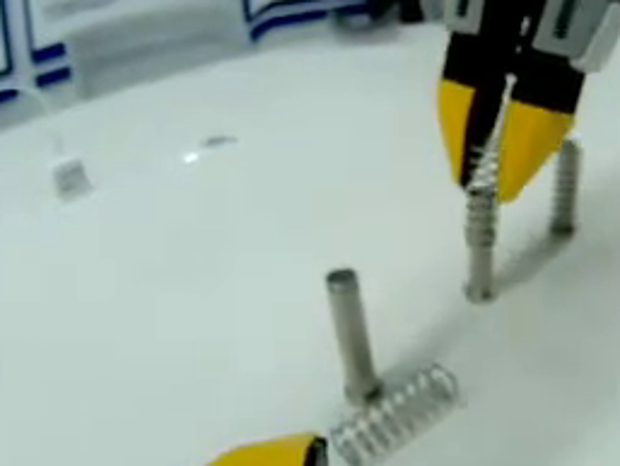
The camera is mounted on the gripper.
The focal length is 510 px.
Tell me how far into the scene the spring seen at column 483, row 220 sits, measured from the camera. Use inches.
Roughly 8.7in

For the point at column 186, row 208 and the point at column 75, row 452, whose distance to the camera is larger?
The point at column 186, row 208

9in — is the point at column 141, row 286 closer than that to the camera?
No

Tell me the distance between the spring seen at column 483, row 220 and the point at column 75, row 452. Use inches.
Roughly 8.4in

Which of the point at column 179, row 54 and the point at column 348, row 223 is the camera farther from?
The point at column 179, row 54

Next: the point at column 95, row 78 or the point at column 556, row 339, which is closer to the camera?
The point at column 556, row 339

